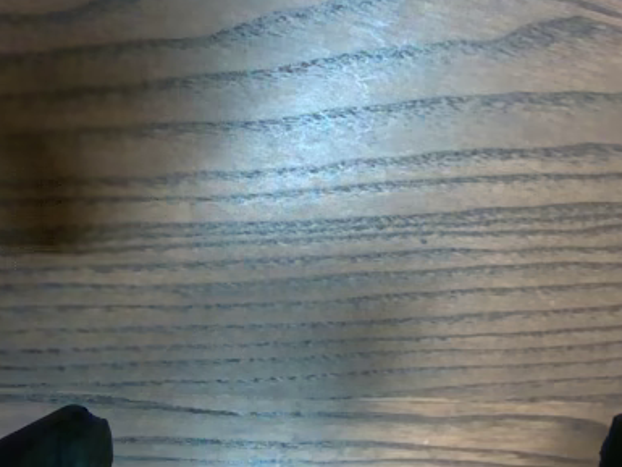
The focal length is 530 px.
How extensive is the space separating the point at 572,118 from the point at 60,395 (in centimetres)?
16.0

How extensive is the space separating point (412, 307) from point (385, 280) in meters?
0.01

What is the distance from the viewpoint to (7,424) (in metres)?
0.14

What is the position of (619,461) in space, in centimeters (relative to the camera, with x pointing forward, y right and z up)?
(8.5, 5.3, -3.9)

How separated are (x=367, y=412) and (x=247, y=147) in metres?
0.09

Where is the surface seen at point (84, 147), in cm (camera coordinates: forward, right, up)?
(12.7, -5.2, 2.0)

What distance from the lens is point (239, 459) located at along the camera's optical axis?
15.1 cm

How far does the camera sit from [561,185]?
154 millimetres

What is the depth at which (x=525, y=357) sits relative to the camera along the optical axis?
164 mm

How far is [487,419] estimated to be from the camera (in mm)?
166

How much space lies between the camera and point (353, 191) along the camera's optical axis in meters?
0.14

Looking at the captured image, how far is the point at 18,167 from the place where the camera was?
4.92 inches

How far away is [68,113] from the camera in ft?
0.41

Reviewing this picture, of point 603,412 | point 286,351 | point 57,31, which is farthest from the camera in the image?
point 603,412

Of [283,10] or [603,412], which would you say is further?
[603,412]

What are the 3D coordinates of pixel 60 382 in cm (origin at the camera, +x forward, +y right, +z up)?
(13.6, -6.3, -3.8)

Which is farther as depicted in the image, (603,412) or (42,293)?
(603,412)

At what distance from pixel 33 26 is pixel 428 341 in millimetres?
129

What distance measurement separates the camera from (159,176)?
0.431 feet

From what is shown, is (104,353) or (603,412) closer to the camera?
(104,353)

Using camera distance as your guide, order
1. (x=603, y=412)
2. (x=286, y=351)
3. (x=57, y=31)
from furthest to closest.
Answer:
(x=603, y=412)
(x=286, y=351)
(x=57, y=31)

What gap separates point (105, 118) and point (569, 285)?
0.466 feet

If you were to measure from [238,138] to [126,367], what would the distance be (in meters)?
0.07
